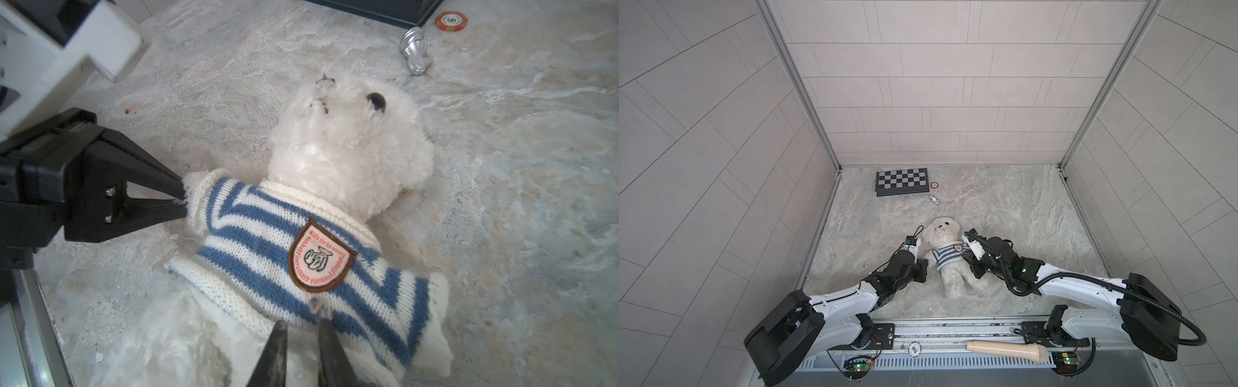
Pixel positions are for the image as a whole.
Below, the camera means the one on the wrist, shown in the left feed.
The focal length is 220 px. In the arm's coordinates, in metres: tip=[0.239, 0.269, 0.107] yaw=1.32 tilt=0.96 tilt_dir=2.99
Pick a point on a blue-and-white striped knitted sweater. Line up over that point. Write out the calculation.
Blue-and-white striped knitted sweater: at (255, 241)
Going straight down, the gripper lands at: (298, 332)
Offset right in the picture ≈ -0.025 m
Offset up in the picture ≈ 0.044 m
Picture right, in the arm's axes = (cos(yaw), sin(yaw)) = (cos(1.32), sin(1.32)) = (0.248, 0.969)
Picture up, in the arm's axes = (-sin(yaw), cos(yaw)) = (-0.969, 0.248)
Move = offset right · picture right + offset up · picture up = -0.025 · (0.248, 0.969) + 0.044 · (-0.969, 0.248) = (-0.049, -0.013) m
Goal = tip + move = (0.239, 0.269) + (-0.049, -0.013) = (0.190, 0.256) m
Length of the move = √((-0.049)² + (-0.013)²) = 0.051 m
Lined up already (within 0.02 m)? 0.051 ≥ 0.02, so no
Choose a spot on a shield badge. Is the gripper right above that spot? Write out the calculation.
Shield badge: at (320, 259)
Going straight down, the gripper lands at: (298, 332)
Offset right in the picture ≈ 0.012 m
Offset up in the picture ≈ 0.033 m
Picture right, in the arm's axes = (cos(yaw), sin(yaw)) = (cos(1.32), sin(1.32)) = (0.248, 0.969)
Picture up, in the arm's axes = (-sin(yaw), cos(yaw)) = (-0.969, 0.248)
Move = offset right · picture right + offset up · picture up = 0.012 · (0.248, 0.969) + 0.033 · (-0.969, 0.248) = (-0.029, 0.020) m
Goal = tip + move = (0.239, 0.269) + (-0.029, 0.020) = (0.210, 0.289) m
Length of the move = √((-0.029)² + 0.020²) = 0.035 m
Lined up (within 0.02 m)? 0.035 ≥ 0.02, so no
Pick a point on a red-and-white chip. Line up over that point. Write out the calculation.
Red-and-white chip: at (451, 20)
Going straight down, the gripper lands at: (298, 332)
Offset right in the picture ≈ 0.209 m
Offset up in the picture ≈ 0.356 m
Picture right, in the arm's axes = (cos(yaw), sin(yaw)) = (cos(1.32), sin(1.32)) = (0.248, 0.969)
Picture up, in the arm's axes = (-sin(yaw), cos(yaw)) = (-0.969, 0.248)
Move = offset right · picture right + offset up · picture up = 0.209 · (0.248, 0.969) + 0.356 · (-0.969, 0.248) = (-0.293, 0.291) m
Goal = tip + move = (0.239, 0.269) + (-0.293, 0.291) = (-0.054, 0.560) m
Length of the move = √((-0.293)² + 0.291²) = 0.413 m
Lined up already (within 0.02 m)? 0.413 ≥ 0.02, so no
